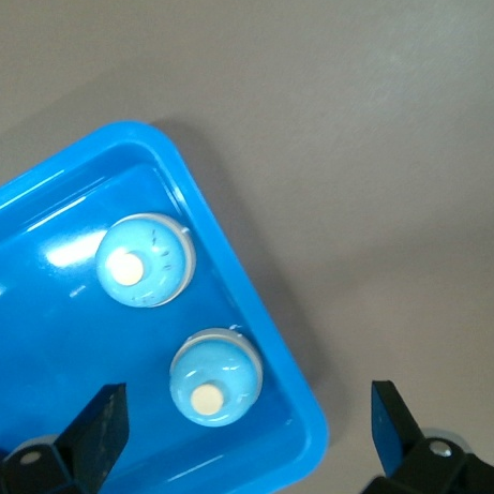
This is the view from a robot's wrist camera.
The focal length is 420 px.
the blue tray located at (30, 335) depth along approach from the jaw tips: 5 inches
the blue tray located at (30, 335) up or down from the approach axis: down
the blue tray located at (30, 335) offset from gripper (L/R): 7 inches left
